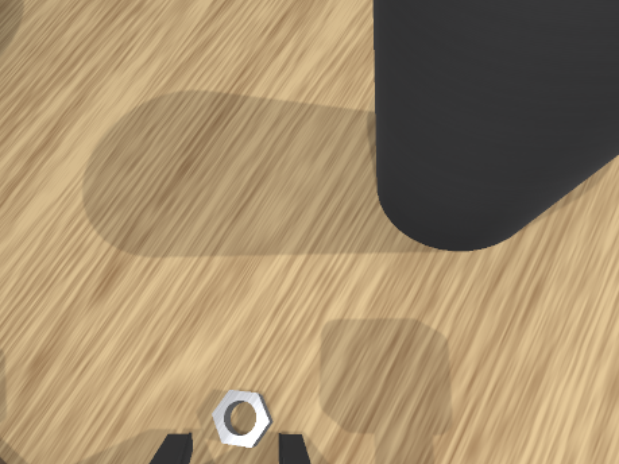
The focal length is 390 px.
Input: What's the planar correction from the current tool axis to the nut?
Output: 3 mm to the left; 5 mm up.
Input: how much distance between gripper fingers and the cup
Output: 112 mm.
Input: Horizontal and vertical move so the jaws point at point (x=138, y=447)?
Output: 34 mm to the left; 9 mm down.
Input: Point (x=186, y=371) within 20 mm of the fingers' ends? (yes/no)
Output: No.
Input: gap between jaw tips and point (x=321, y=29)?
Output: 180 mm.
Input: Give the along-axis distance from the fingertip plane to point (x=138, y=447).
Output: 7 mm.
